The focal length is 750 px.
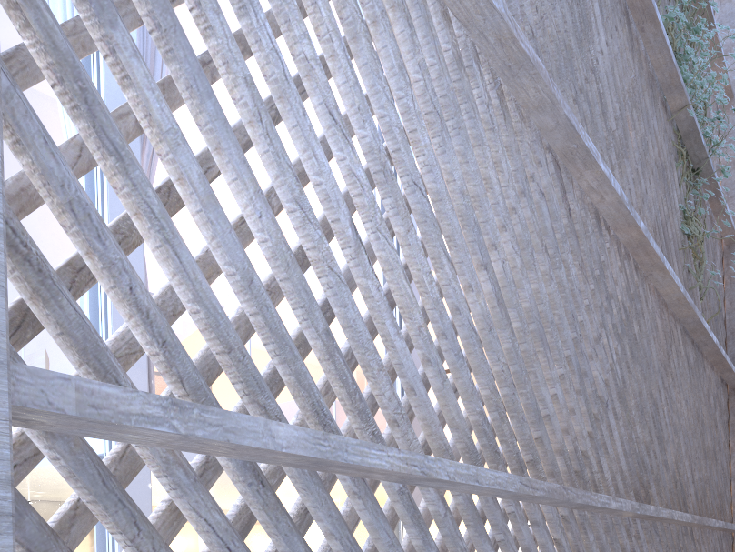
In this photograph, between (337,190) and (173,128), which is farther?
(337,190)

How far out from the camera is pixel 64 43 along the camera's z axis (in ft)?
2.42

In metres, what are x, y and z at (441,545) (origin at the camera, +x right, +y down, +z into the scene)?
(0.13, 0.45, 1.24)

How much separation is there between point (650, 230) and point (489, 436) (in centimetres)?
170

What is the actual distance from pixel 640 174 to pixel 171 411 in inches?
95.9

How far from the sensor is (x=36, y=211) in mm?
4983

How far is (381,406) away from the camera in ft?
3.57

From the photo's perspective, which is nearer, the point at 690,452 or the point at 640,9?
the point at 640,9

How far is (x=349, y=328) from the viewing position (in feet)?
3.44

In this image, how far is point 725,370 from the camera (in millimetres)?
3778

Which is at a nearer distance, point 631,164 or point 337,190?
point 337,190

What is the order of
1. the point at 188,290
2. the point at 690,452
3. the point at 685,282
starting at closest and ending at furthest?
the point at 188,290 < the point at 690,452 < the point at 685,282

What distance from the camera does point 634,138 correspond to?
273 centimetres

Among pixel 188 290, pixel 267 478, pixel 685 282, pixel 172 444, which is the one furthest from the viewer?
pixel 685 282

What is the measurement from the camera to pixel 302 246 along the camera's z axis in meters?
1.02

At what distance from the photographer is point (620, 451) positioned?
2112 mm

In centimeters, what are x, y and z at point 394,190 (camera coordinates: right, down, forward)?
(4, -11, 122)

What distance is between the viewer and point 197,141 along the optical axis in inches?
230

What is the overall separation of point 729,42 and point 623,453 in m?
3.35

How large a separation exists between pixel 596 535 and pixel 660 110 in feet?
6.14

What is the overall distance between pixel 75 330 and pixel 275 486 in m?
0.35

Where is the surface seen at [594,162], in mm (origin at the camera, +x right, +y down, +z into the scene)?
(517, -237, 1919)

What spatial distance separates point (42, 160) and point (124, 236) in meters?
0.14
